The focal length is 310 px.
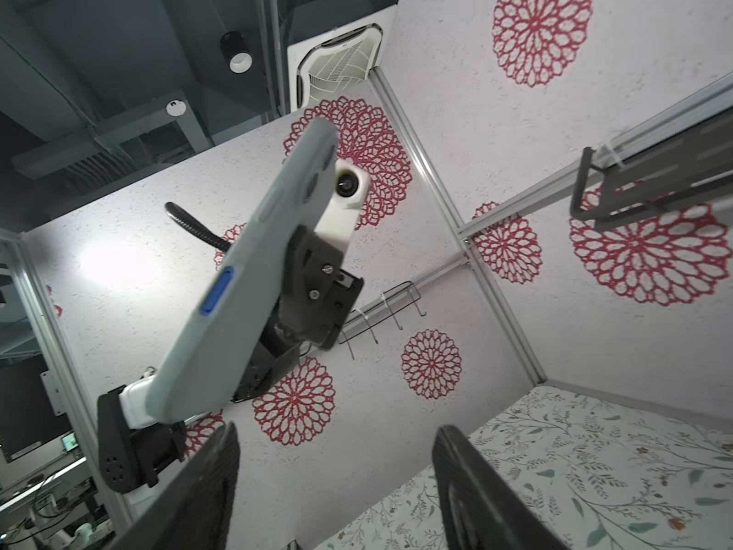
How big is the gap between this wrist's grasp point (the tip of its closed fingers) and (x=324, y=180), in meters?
0.125

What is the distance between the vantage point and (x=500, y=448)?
0.691m

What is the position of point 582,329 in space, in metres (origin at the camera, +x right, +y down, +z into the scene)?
(0.457, 0.108, 0.706)

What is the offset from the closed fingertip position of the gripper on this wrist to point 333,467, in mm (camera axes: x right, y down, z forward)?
(-77, 400, 676)

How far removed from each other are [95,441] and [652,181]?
109.2 centimetres

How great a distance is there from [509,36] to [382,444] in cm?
86.0

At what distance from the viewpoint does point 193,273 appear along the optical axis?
2.482 feet

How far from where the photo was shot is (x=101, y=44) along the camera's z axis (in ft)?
7.035

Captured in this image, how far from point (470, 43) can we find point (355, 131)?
0.372 m

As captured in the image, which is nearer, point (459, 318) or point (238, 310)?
point (238, 310)

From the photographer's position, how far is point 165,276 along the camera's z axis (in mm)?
742

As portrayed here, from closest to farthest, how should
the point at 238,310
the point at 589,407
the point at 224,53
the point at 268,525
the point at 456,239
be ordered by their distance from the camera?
the point at 238,310, the point at 589,407, the point at 268,525, the point at 456,239, the point at 224,53

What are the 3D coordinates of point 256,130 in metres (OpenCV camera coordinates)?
(-0.316, -0.385, 0.841)

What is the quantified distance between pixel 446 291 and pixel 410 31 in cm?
62.6

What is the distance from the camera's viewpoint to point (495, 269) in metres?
0.870

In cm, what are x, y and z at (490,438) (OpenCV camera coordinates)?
(27.8, 34.6, 73.5)

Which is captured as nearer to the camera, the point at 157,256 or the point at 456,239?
the point at 157,256

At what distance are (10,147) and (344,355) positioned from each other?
2900mm

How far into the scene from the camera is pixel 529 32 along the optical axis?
0.522m

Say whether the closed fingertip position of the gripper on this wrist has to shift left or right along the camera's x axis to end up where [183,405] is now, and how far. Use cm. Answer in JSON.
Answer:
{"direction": "left", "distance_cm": 6.7}

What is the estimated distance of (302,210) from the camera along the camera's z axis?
16.1cm

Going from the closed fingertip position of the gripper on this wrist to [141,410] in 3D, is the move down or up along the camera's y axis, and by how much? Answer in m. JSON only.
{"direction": "down", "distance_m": 0.116}

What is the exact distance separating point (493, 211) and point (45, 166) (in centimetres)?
312.5

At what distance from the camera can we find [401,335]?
0.853 meters

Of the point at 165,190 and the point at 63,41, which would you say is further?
the point at 63,41

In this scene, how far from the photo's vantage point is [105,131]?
218.0 centimetres

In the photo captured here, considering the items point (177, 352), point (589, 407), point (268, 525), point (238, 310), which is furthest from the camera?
point (268, 525)
